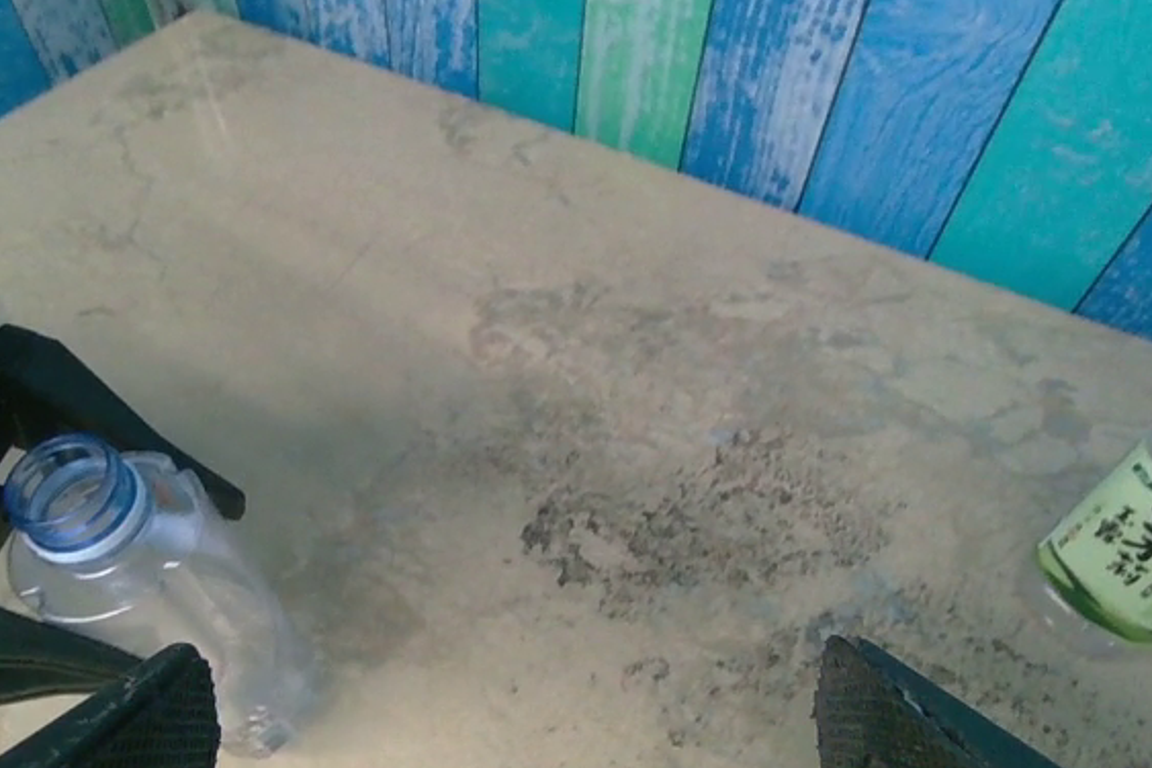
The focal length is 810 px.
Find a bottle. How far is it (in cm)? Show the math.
Position in the image: (123, 558)
Edge pixels: (121, 648), (217, 513)
Size in the image = √((217 − 121)² + (648 − 513)²) = 166 px
Actual size ≈ 4.5 cm
Depth = focal length × actual size / size in the image = 810 × 4.5 / 166 = 22.0 cm
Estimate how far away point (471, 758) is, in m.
0.348
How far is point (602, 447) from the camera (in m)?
0.449
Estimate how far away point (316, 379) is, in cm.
48.4
